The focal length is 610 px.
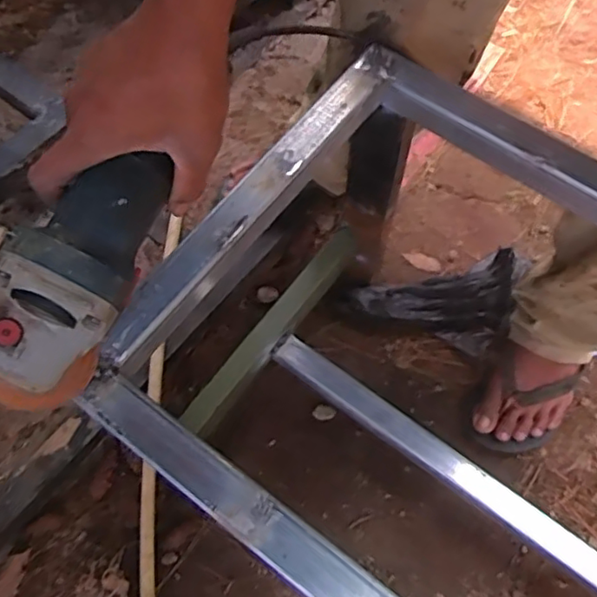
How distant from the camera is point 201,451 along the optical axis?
40.8 centimetres

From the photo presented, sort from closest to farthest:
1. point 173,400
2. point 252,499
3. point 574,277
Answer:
1. point 252,499
2. point 574,277
3. point 173,400

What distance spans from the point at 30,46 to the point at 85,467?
751 mm

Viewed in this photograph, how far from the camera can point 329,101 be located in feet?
1.72

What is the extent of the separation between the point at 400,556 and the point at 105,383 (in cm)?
48.7

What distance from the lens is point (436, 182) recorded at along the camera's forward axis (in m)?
0.96

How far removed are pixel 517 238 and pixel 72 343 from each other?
2.489 feet

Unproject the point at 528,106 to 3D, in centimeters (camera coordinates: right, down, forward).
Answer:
(38.3, -32.1, 101.7)

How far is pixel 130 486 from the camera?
30.95 inches

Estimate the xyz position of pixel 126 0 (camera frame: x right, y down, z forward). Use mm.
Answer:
(-315, -545, 1114)

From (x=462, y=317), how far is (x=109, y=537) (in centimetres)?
54.7

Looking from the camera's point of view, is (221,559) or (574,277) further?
(221,559)

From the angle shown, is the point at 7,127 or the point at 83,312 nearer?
the point at 83,312

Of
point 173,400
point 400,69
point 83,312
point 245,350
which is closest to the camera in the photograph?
point 83,312

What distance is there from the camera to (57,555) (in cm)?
74.5

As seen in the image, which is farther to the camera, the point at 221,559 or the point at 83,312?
the point at 221,559

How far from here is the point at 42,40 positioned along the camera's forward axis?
1.07 metres

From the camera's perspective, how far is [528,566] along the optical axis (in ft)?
2.40

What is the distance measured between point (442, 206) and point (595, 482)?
440 millimetres

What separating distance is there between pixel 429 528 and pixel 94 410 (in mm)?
503

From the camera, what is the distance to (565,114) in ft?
3.31

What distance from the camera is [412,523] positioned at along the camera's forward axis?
0.76 metres

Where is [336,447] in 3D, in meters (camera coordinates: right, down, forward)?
(0.049, 0.194, 0.794)
